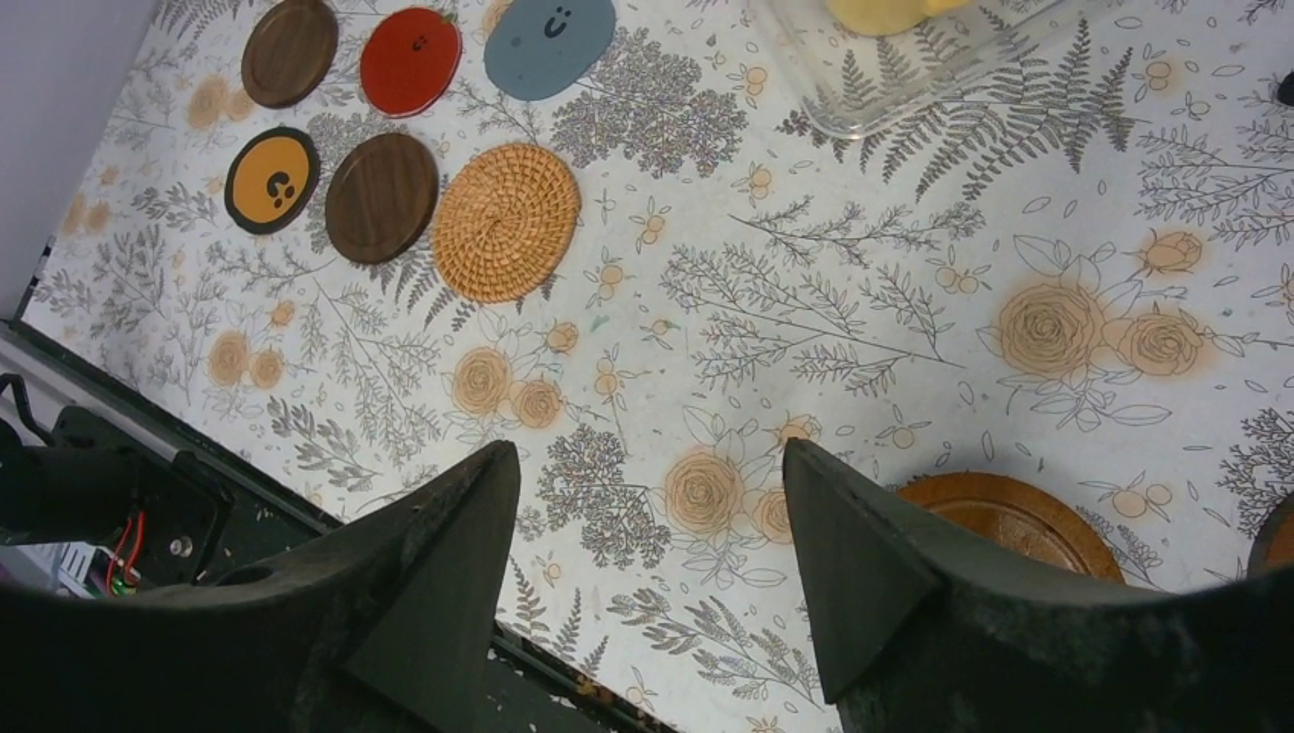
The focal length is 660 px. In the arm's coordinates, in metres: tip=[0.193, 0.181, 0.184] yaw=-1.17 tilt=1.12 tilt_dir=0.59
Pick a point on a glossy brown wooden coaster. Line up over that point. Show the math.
Glossy brown wooden coaster: pixel (1015, 518)
Where the gripper would land: (791, 484)
Gap right in the picture ~ 0.092 m
Gap up in the picture ~ -0.015 m
Picture right, in the arm's axes = (cos(yaw), sin(yaw)) = (cos(-1.17), sin(-1.17)) = (0.390, -0.921)
Picture up, in the arm's axes = (-sin(yaw), cos(yaw)) = (0.921, 0.390)
Move = gap right * picture right + gap up * picture up = 0.092 * (0.390, -0.921) + (-0.015) * (0.921, 0.390) = (0.022, -0.091) m
New position = tip + move = (0.193, 0.181) + (0.022, -0.091) = (0.215, 0.090) m
Distance to move = sqrt(0.022**2 + (-0.091)**2) = 0.094 m
Lined up before moving (within 0.02 m)? 0.094 >= 0.02, so no
